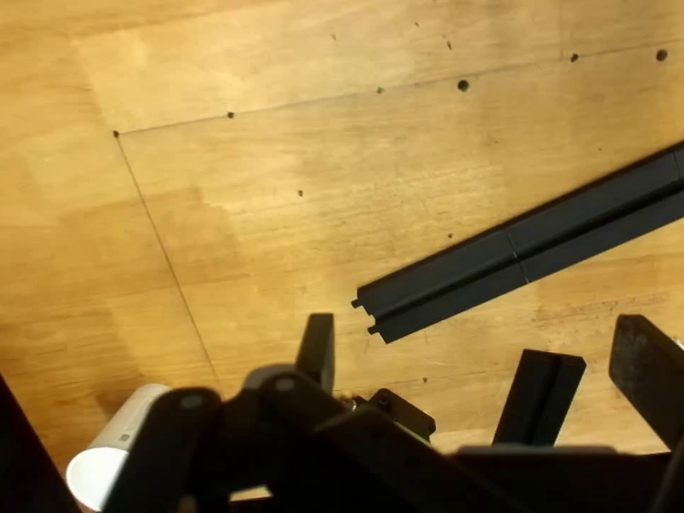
From this vantage point, how far off is the surface at (261, 98)?
Answer: 0.450 m.
Find the distance between the surface at (539, 435) and the camera.
Answer: 0.569 m.
I want to know how far the surface at (106, 95) is from the surface at (98, 355).
Answer: 0.278 m.
how much farther is the surface at (98, 355) compared to the surface at (418, 176)
Answer: 0.114 m.
depth of the surface at (180, 121)
Answer: 0.464 m.
